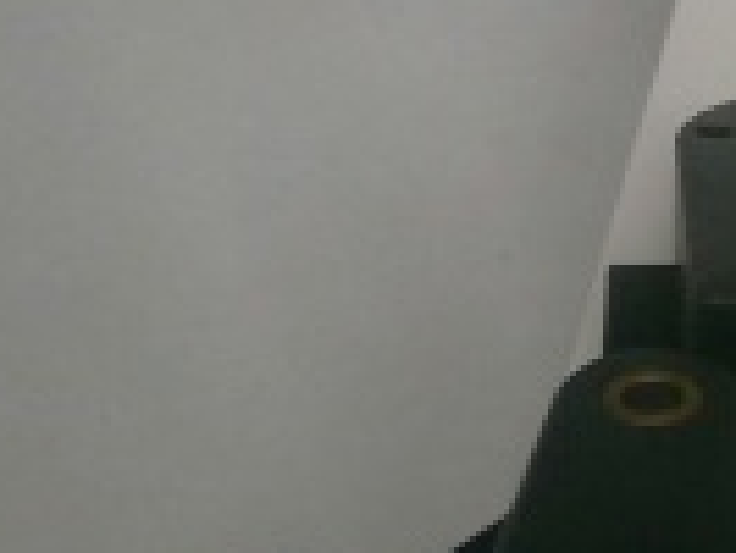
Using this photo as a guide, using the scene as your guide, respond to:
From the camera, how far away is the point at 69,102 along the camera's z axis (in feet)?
0.523

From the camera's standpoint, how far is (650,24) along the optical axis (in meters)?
0.146

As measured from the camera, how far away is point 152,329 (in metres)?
0.151

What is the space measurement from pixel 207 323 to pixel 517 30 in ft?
0.168

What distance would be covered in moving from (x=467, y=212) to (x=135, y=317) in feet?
0.133

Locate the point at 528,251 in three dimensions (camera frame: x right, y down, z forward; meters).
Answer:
(0.019, -0.003, 0.143)

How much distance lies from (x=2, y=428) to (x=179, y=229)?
0.096ft

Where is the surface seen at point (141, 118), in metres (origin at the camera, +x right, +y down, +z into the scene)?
(-0.027, -0.020, 0.157)

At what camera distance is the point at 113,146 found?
157 mm

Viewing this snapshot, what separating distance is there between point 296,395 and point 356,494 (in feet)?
0.044

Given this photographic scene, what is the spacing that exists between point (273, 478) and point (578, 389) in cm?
7.7

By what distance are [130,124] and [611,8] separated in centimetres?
6.1

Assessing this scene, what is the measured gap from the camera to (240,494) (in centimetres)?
14.5

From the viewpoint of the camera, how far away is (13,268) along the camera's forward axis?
0.156 meters

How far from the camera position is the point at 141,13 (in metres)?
0.160

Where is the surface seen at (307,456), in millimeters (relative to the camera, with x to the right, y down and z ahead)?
(-6, 20, 144)

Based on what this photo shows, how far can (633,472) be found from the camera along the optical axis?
6.4 centimetres

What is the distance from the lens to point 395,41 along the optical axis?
153 millimetres
